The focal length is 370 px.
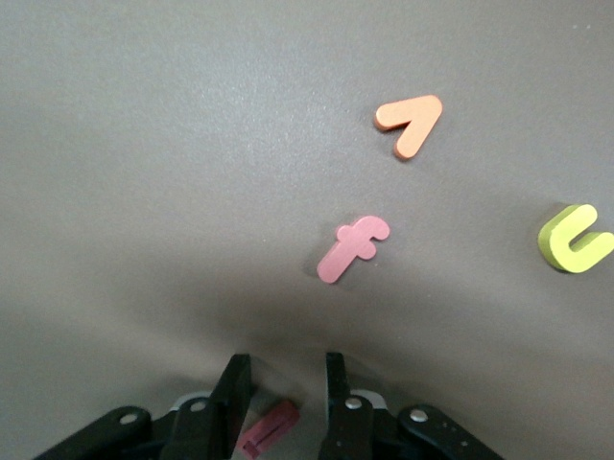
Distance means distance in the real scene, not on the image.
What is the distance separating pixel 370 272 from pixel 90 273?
11.4cm

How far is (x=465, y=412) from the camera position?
158mm

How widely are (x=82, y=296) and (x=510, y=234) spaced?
178mm

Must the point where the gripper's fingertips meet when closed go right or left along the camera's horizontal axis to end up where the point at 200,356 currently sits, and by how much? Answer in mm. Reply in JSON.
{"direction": "left", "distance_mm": 35}

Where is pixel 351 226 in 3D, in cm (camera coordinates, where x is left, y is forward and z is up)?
(-1.6, 14.5, 0.3)

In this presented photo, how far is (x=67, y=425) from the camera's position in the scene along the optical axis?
0.155 meters

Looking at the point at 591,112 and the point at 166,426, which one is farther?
the point at 591,112

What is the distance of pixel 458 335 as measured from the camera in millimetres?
156

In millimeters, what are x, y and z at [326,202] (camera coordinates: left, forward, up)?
(-7, 151, 13)

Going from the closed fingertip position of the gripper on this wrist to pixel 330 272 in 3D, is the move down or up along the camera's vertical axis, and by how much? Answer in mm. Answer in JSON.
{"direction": "up", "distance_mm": 47}

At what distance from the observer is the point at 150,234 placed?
0.150 meters

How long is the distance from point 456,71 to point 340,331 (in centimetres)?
11.6

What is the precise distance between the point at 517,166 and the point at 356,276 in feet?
0.263

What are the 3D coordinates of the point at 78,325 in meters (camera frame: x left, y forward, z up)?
(0.095, 0.152, -0.038)

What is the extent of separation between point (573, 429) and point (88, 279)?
0.215 meters

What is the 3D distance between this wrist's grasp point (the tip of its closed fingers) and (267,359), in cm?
1.6

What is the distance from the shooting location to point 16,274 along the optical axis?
0.150m

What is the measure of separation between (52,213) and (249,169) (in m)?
0.082

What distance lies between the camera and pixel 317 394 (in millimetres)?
156

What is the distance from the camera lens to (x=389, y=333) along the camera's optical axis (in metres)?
0.155

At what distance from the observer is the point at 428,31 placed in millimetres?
147

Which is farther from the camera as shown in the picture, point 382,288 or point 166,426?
point 382,288

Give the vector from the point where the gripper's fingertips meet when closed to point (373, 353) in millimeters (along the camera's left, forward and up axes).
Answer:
(-37, -9, 12)

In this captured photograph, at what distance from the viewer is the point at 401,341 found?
0.510ft
